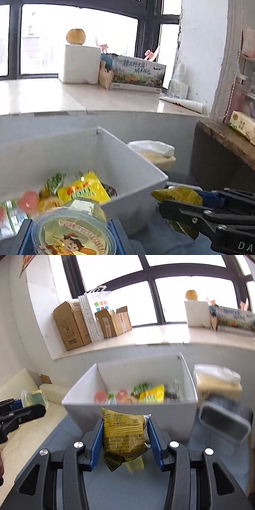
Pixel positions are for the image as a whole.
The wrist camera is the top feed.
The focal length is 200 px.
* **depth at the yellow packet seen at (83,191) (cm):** 34.6
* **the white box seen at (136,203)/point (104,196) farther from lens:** point (104,196)
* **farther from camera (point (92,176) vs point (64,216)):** point (92,176)
